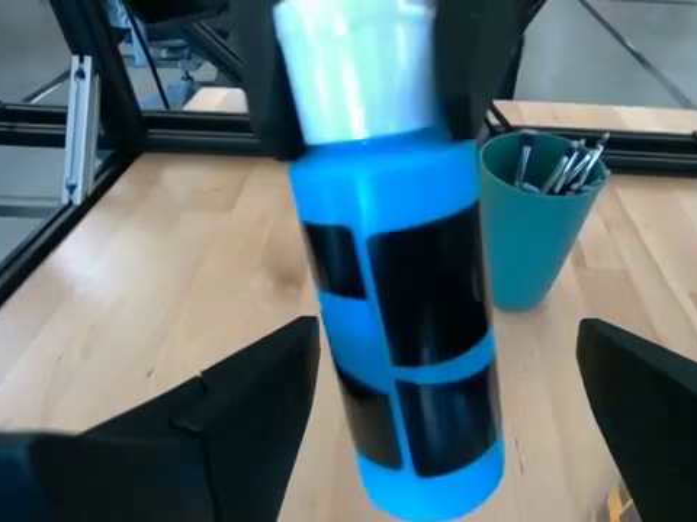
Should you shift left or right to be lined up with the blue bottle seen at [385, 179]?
left

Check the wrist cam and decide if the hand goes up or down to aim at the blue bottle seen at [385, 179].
up

